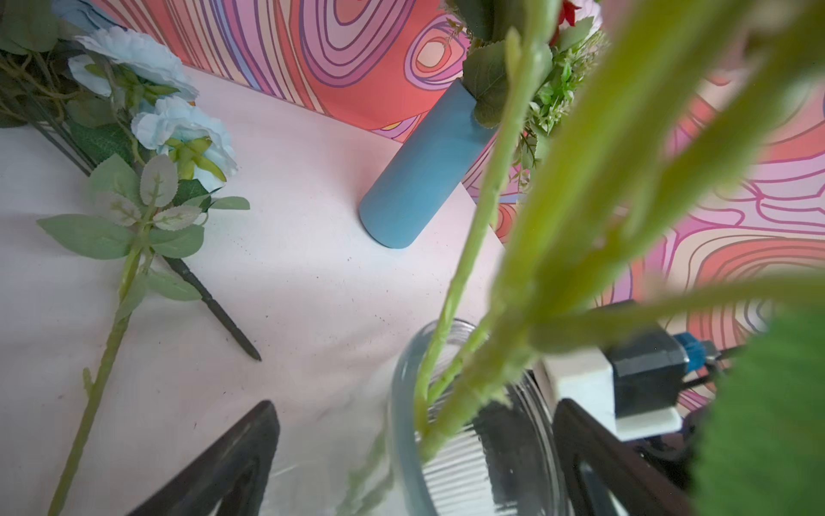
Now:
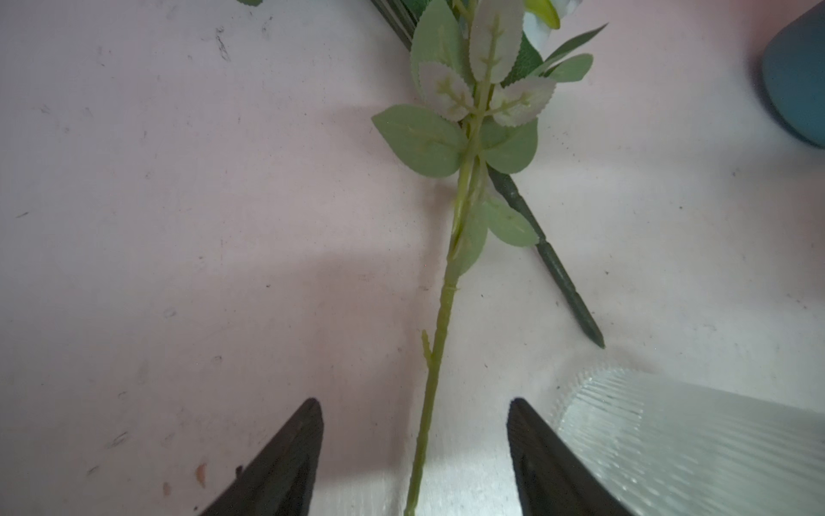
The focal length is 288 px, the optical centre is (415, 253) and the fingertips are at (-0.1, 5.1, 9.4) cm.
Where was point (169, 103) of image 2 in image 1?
out of view
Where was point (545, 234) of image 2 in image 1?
[212, 294]
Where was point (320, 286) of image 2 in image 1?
out of view
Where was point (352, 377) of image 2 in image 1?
out of view
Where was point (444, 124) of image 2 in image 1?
[115, 227]
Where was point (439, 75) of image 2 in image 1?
[112, 199]
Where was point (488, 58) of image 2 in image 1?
[154, 193]
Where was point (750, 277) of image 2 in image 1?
[356, 310]
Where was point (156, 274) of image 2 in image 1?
out of view
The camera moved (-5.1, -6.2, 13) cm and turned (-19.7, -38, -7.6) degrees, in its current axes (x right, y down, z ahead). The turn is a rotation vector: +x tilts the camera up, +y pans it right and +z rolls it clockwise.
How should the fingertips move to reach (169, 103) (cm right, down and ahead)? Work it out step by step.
In image 1: out of view, so can't triangulate
Depth by eye ≈ 15.0 cm
Right of the camera ≈ -12.9 cm
Down from the camera ≈ -7.3 cm
Offset = (right, down, depth) - fingertips = (-12.9, -7.3, 15.0) - (-0.1, 5.1, 9.4) = (-12.8, -12.4, 5.6) cm
Between the fingers? no
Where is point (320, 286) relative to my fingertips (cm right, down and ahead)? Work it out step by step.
In image 1: out of view, so can't triangulate
Depth by eye ≈ 13.8 cm
Right of the camera = (x - centre x) * depth / focal length = (320 - 415) * 13.8 / 288 = -4.6 cm
Down from the camera = (y - centre y) * depth / focal length = (286 - 253) * 13.8 / 288 = 1.6 cm
Offset = (right, down, depth) - fingertips = (-4.6, 1.6, 13.8) - (-0.1, 5.1, 9.4) = (-4.5, -3.5, 4.4) cm
Between the fingers? no
